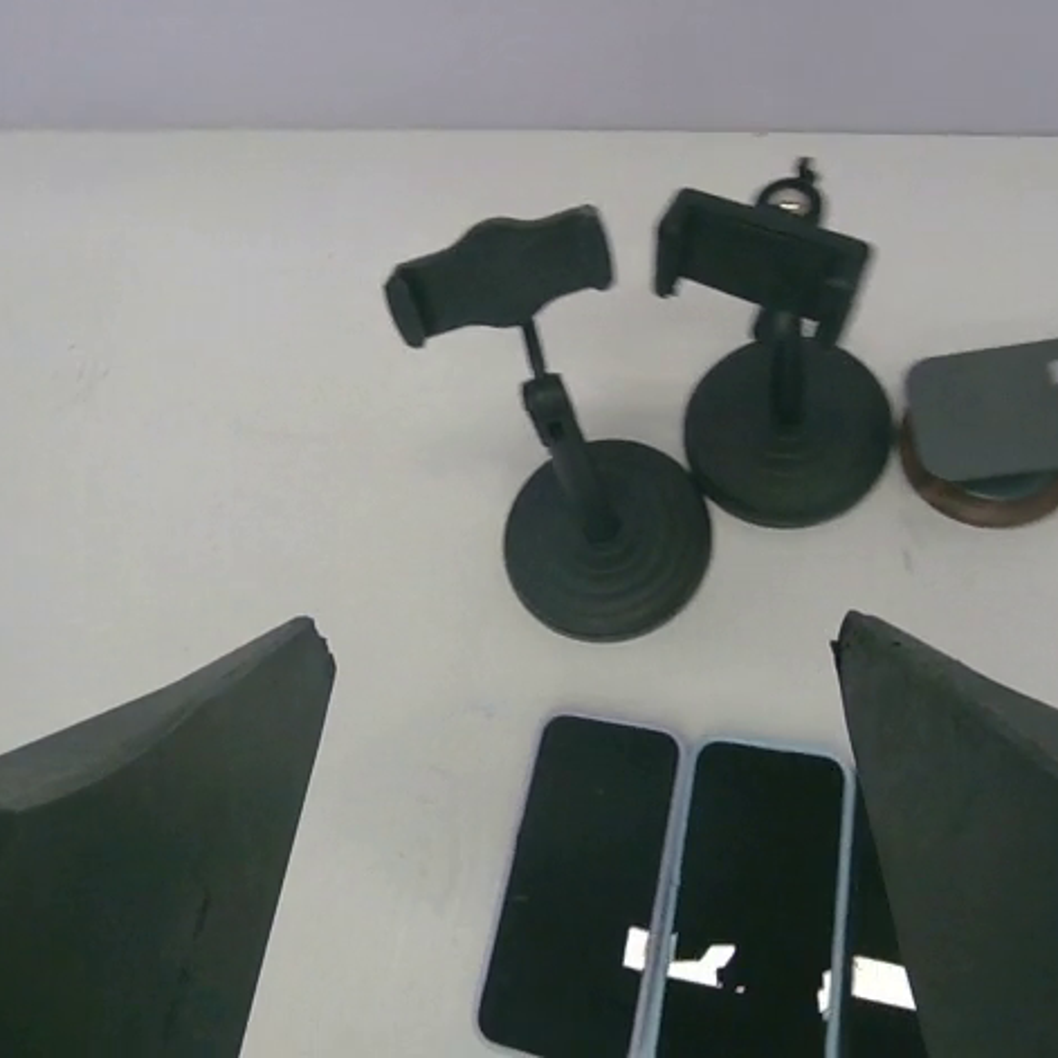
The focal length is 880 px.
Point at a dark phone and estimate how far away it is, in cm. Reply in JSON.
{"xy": [560, 989], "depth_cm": 38.2}
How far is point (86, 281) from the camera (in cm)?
63.3
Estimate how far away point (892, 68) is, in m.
0.51
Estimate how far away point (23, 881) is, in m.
0.07
